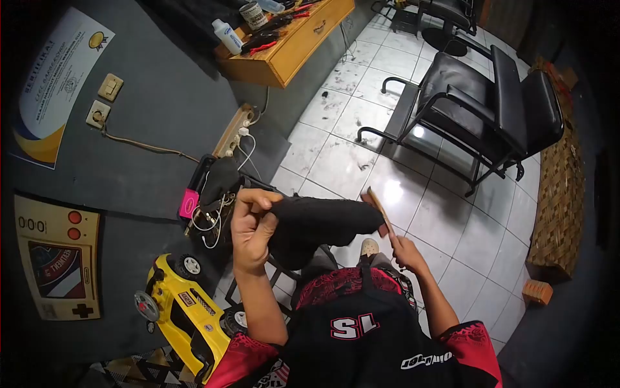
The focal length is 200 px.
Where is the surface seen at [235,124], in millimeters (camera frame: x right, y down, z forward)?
(-359, -378, 914)

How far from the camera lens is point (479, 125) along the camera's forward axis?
57.1cm

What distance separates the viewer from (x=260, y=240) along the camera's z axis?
9.11 inches

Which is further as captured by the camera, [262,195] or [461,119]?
[461,119]

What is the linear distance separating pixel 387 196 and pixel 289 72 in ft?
3.136

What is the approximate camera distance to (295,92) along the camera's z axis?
51.70 inches

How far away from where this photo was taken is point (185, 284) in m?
0.699

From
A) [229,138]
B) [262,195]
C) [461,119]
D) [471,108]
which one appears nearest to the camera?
[262,195]

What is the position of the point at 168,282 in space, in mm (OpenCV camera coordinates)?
(-609, 369, 661)

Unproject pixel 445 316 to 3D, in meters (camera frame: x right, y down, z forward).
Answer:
(0.298, 0.252, 0.290)

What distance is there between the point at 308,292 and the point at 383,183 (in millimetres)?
962

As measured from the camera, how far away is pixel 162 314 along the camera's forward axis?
70.0 centimetres

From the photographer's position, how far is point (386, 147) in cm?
124.4

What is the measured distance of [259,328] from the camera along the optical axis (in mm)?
287

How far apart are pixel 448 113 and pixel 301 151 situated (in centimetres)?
106.1

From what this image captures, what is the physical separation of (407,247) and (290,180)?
1.146 meters

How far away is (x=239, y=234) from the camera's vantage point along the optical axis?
0.768ft

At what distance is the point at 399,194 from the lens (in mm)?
1205

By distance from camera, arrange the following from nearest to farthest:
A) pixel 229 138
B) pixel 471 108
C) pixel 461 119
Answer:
pixel 471 108 → pixel 461 119 → pixel 229 138

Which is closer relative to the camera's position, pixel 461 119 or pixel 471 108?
pixel 471 108

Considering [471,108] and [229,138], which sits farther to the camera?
[229,138]

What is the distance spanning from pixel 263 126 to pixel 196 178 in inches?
21.56

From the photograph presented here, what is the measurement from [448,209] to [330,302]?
3.632 ft
